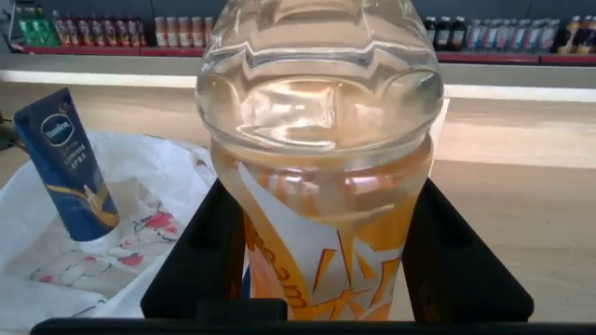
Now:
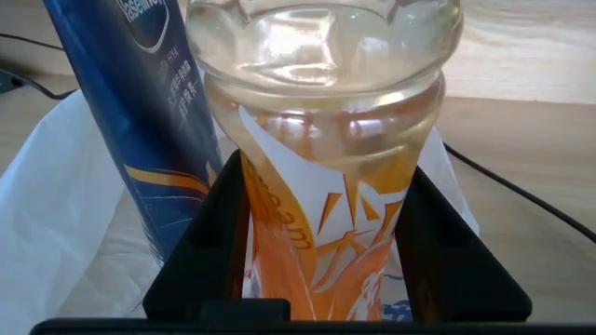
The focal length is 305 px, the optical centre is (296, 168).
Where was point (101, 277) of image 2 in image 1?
[36, 238]
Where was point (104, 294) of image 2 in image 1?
[36, 245]
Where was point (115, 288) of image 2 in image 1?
[42, 243]
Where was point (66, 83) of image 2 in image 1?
hidden
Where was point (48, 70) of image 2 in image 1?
hidden
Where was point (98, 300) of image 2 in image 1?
[33, 247]
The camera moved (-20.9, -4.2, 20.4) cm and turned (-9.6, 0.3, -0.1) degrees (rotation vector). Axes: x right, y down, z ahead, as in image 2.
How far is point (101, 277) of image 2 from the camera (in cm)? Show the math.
Match in image 1: (36, 238)
Lens distortion: small
Without the rotation = (36, 238) rotated by (9.6, -0.3, 0.1) degrees = (39, 185)
Parallax in y = 185 - 277 = -92 px
Pixels from centre = 185 - 168 = 17 px
Depth = (focal length * move down - pixels from centre * move ahead) / parallax = (305 * (-4.2) - 17 * 20.4) / (-92) = (-1281 - 346.8) / (-92) = -1627.8 / (-92) = 17.7 cm
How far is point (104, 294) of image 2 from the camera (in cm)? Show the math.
Match in image 1: (36, 245)
Lens distortion: small
Without the rotation = (36, 245) rotated by (9.6, -0.3, 0.1) degrees = (40, 192)
Parallax in y = 192 - 294 = -102 px
Pixels from centre = 192 - 168 = 24 px
Depth = (focal length * move down - pixels from centre * move ahead) / parallax = (305 * (-4.2) - 24 * 20.4) / (-102) = (-1281 - 489.6) / (-102) = -1770.6 / (-102) = 17.4 cm
